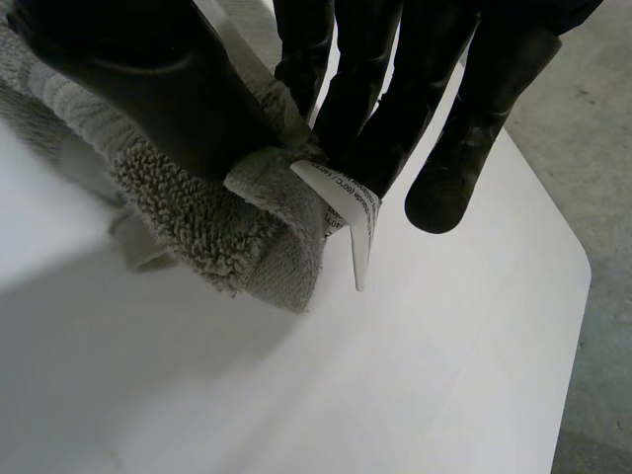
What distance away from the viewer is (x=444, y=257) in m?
0.345

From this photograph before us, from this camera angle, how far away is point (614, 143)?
0.535 m

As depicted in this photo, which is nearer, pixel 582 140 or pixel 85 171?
pixel 85 171

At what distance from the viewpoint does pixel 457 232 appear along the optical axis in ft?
1.238

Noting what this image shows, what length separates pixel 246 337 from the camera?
206 millimetres

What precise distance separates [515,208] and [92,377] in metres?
0.494

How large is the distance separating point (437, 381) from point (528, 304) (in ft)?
0.644

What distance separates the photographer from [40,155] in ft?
0.579

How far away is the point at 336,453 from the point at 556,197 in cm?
57.1

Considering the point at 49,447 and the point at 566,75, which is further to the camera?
the point at 566,75

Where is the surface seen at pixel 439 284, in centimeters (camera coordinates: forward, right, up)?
(32.2, 10.6, -4.2)

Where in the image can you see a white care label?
(346, 207)

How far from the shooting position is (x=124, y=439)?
163 mm

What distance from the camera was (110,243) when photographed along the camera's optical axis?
18.2cm

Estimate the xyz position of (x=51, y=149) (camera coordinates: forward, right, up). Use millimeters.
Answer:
(179, -121, 39)

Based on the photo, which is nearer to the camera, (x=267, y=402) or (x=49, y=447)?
(x=49, y=447)

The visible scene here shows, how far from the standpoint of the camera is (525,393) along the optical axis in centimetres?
34.6

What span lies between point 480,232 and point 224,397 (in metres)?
0.321
